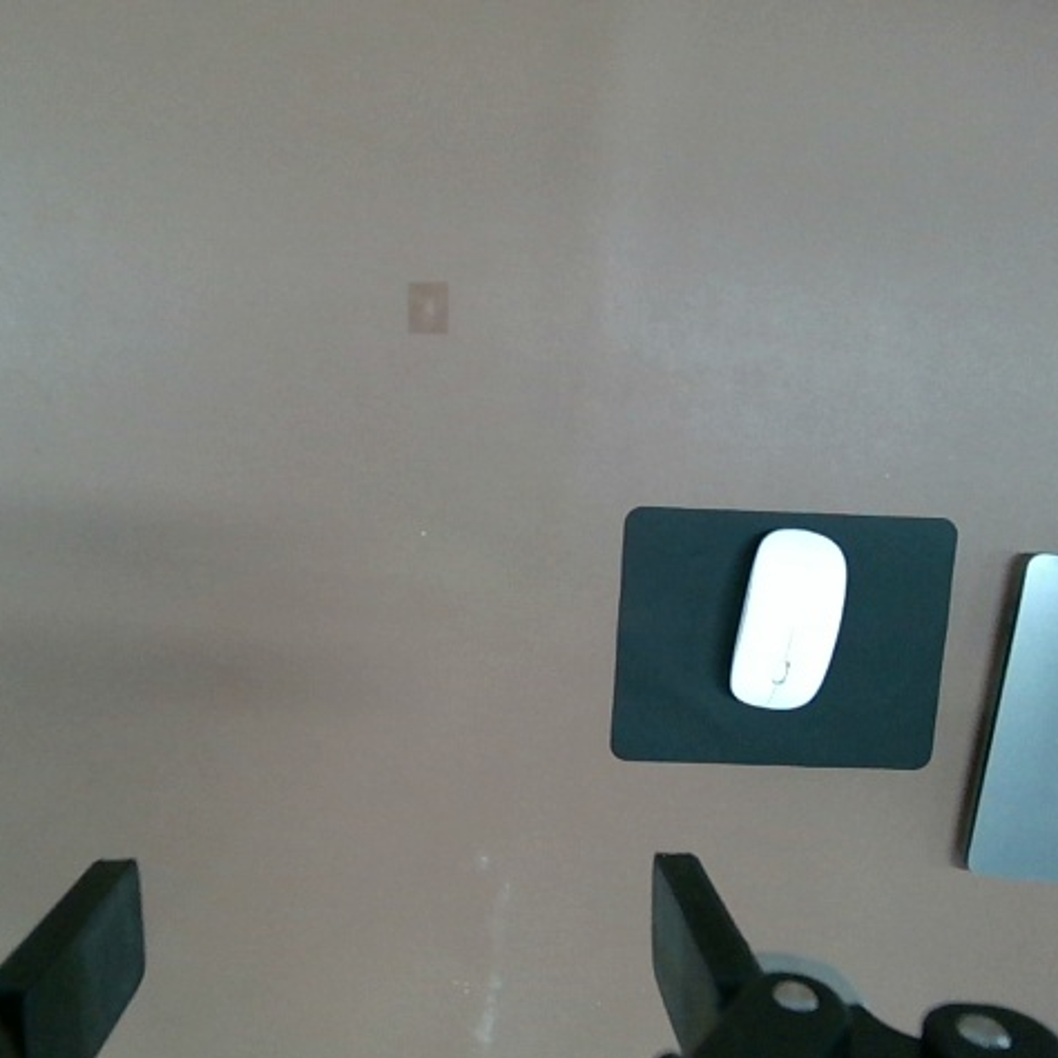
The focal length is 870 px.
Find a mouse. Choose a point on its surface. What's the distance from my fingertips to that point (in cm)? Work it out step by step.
Where the fingertips would meet: at (401, 872), depth ≈ 16.4 cm
Mouse: at (786, 621), depth ≈ 52.6 cm
Forward = object depth - fingertip depth = 52.6 - 16.4 = 36.2 cm
Right of the fingertips ≈ 21.2 cm
Down from the fingertips ≈ -1.6 cm
Straight-line distance = √(forward² + right² + down²) = √(36.2² + 21.2² + (-1.6)²) = 42.0 cm
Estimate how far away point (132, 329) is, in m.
0.51
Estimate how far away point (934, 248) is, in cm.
50.7
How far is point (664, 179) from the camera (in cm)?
50.1
